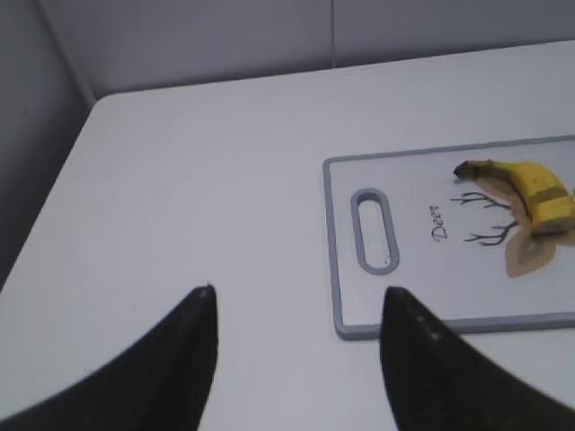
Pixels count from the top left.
The forward offset of the board at pixel (x=340, y=270) from the gripper's fingertips along the gripper's pointing direction is 10.7 inches.
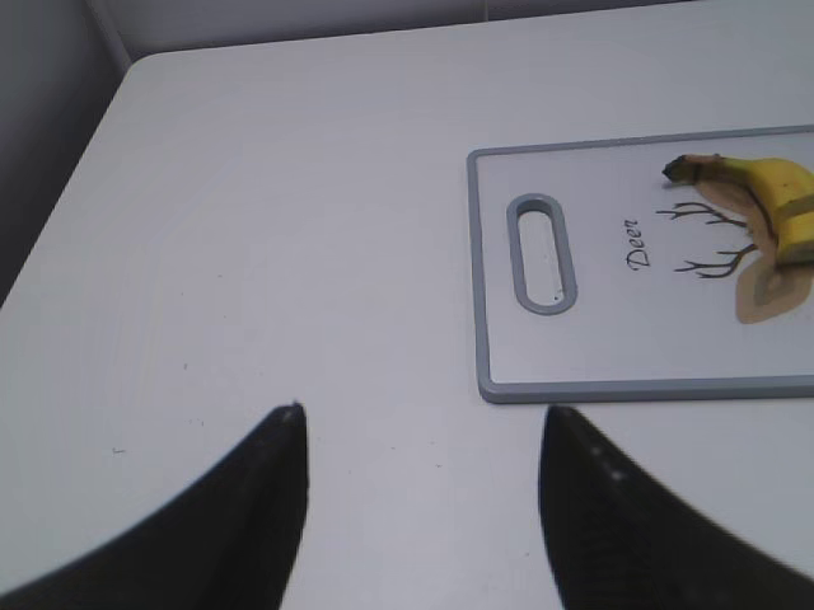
The forward offset of the board at pixel (x=599, y=383) from the gripper's fingertips along the gripper's pointing direction is 8.6 inches.
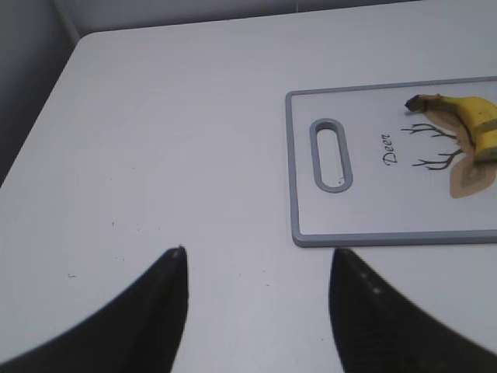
The forward offset of the board at pixel (x=373, y=233) from the gripper's fingertips along the gripper's pointing direction is 8.6 inches.
